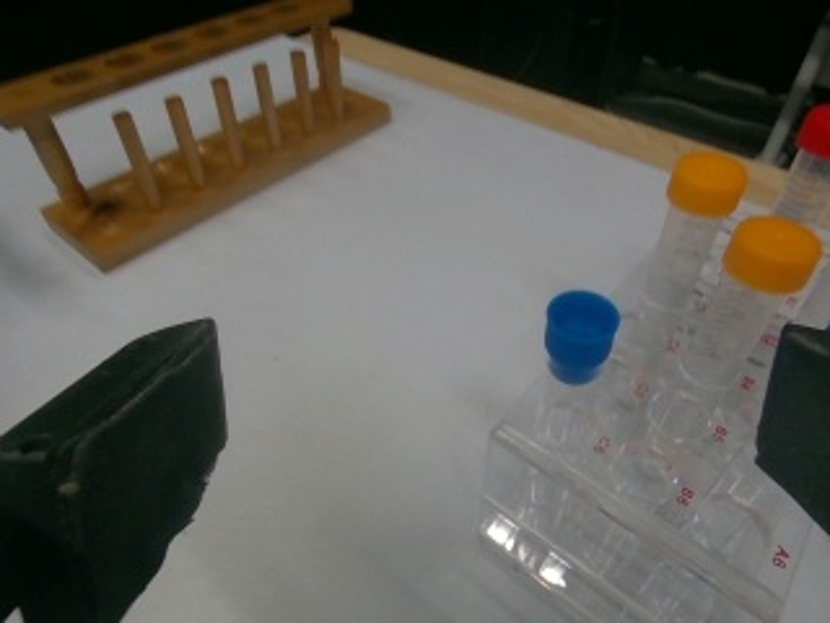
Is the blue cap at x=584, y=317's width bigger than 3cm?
no
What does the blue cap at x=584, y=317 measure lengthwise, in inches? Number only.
0.8
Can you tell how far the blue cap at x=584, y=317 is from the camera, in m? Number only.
0.129
